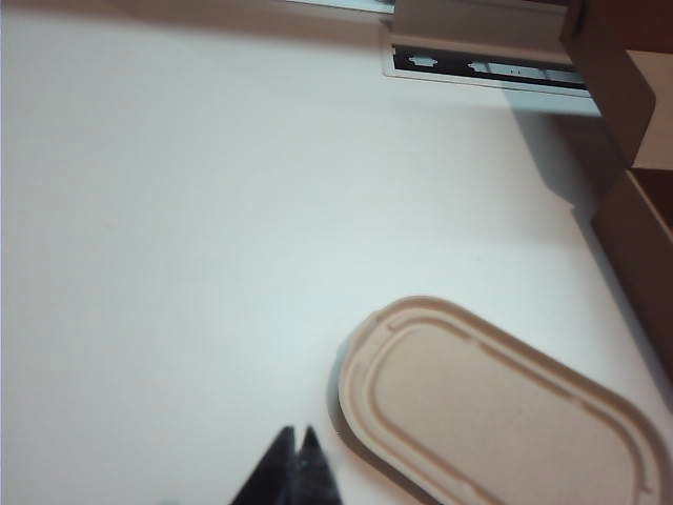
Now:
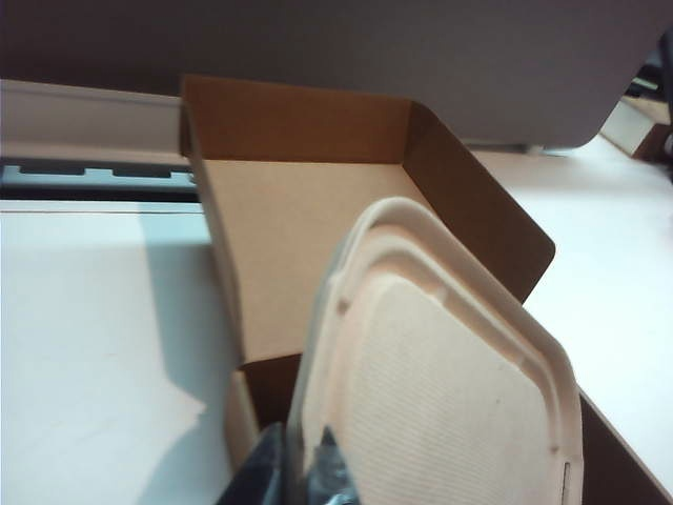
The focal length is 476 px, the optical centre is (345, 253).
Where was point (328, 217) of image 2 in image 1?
out of view
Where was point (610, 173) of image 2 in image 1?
out of view
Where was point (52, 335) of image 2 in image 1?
[471, 151]
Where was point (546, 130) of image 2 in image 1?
out of view
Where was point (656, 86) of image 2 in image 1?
out of view
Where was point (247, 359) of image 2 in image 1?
[635, 165]
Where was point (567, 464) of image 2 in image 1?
out of view
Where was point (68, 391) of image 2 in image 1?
[490, 181]
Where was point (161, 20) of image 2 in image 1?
out of view
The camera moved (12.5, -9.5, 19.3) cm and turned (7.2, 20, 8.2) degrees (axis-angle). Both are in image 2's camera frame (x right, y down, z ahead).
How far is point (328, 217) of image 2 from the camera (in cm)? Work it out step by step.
Same point in image 1: out of view, so can't triangulate
Estimated depth: about 35.7 cm
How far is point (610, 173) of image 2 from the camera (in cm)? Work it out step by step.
Same point in image 1: out of view, so can't triangulate
Estimated depth: about 78.3 cm
